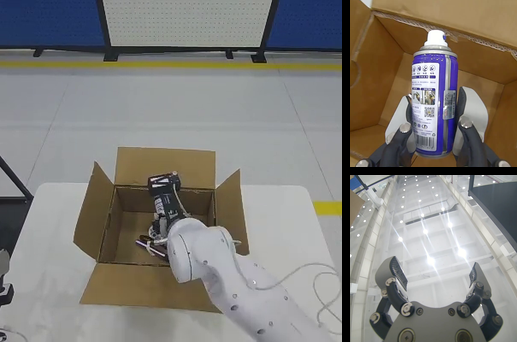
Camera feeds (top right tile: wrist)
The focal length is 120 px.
how wide the purple spray can near 432,100 is in inches? Answer in JSON.
Answer:
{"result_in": 1.5}
how long the purple spray can near 432,100 is in inches? Answer in JSON.
Answer:
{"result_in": 4.3}
